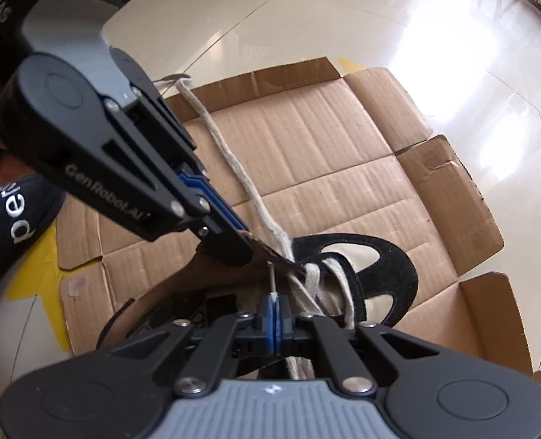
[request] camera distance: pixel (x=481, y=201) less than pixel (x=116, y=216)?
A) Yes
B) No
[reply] B
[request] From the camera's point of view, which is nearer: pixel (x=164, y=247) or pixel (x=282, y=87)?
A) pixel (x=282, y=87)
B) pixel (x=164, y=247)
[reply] B
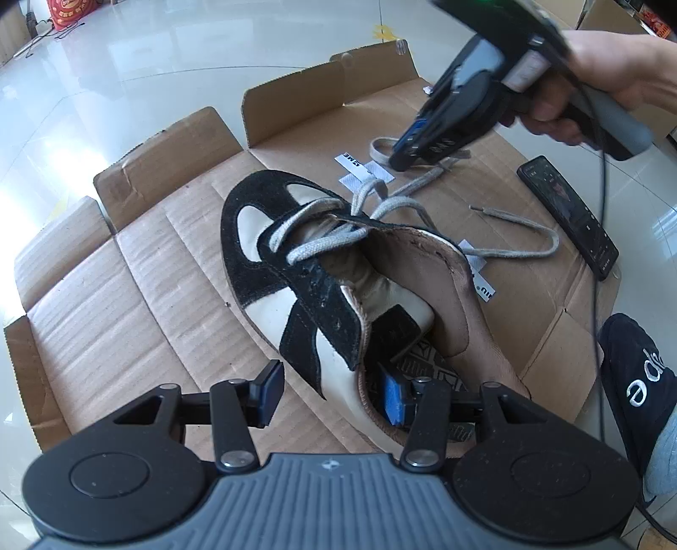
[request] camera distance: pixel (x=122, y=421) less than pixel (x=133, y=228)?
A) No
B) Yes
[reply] B
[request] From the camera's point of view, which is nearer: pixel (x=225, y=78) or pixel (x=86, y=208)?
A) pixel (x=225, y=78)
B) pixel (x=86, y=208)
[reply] B
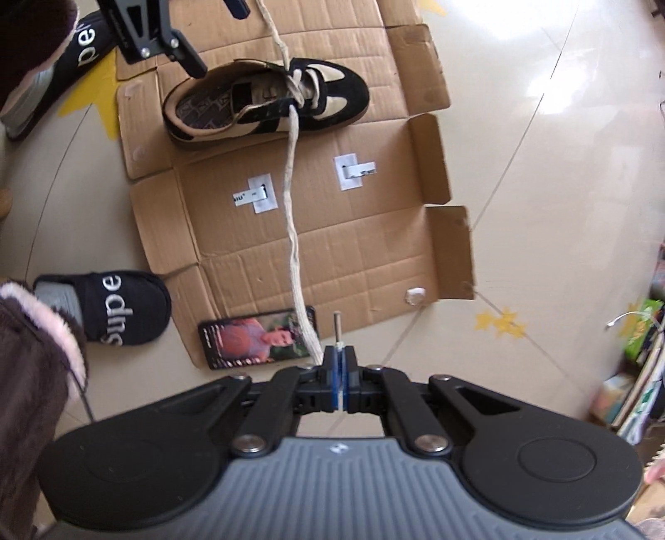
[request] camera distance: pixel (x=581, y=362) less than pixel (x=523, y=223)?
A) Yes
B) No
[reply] B
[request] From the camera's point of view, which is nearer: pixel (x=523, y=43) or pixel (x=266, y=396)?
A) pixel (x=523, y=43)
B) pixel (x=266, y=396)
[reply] B
